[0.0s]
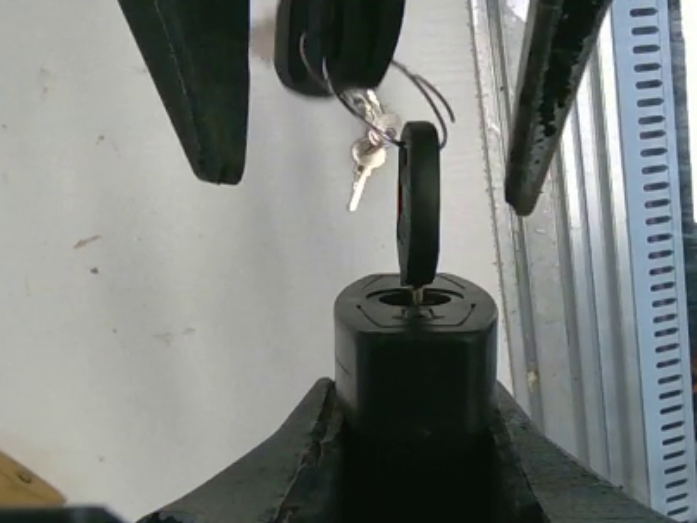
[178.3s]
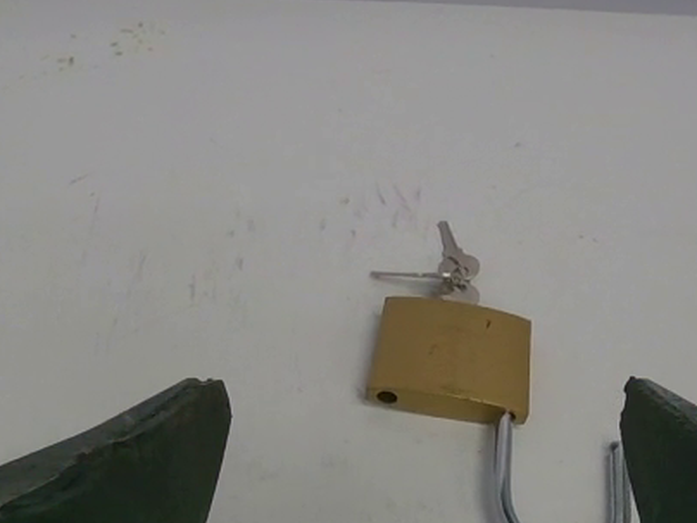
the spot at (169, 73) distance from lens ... 45.0 cm.
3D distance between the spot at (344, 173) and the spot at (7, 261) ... 17.2 cm.
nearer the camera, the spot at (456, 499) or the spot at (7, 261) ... The spot at (456, 499).
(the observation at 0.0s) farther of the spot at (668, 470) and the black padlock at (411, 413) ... The spot at (668, 470).
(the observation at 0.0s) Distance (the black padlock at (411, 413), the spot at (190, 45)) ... 6.4 cm.
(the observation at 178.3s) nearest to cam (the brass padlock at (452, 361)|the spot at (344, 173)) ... The brass padlock at (452, 361).
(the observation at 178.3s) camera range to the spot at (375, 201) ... 37.0 cm.
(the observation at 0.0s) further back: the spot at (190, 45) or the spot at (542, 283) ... The spot at (542, 283).
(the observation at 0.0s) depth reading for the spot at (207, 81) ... 11.2 cm.
